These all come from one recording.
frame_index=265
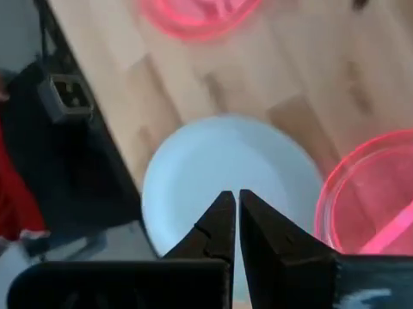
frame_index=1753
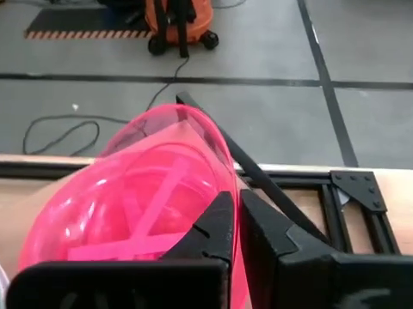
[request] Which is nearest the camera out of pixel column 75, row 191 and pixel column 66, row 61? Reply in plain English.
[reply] That would be pixel column 75, row 191.
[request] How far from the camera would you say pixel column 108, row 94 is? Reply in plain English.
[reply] Looks like 191.3 cm.
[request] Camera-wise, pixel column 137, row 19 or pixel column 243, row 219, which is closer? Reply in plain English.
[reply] It looks like pixel column 243, row 219 is nearer.
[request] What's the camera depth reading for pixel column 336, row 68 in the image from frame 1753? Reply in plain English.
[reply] 197.3 cm, roughly.
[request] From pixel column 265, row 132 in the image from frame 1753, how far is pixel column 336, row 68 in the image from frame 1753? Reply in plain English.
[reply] The distance is about 85.3 cm.
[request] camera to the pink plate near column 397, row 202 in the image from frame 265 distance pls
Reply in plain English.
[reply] 24.7 cm, roughly.
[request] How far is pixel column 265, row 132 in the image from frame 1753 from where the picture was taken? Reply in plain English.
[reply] The depth is 159.8 cm.
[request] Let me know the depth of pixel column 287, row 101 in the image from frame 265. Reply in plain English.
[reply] Roughly 26.9 cm.
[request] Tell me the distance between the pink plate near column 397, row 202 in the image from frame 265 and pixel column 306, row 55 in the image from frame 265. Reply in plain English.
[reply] Close to 15.6 cm.
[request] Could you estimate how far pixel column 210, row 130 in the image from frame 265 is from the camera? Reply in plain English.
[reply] Roughly 28.9 cm.
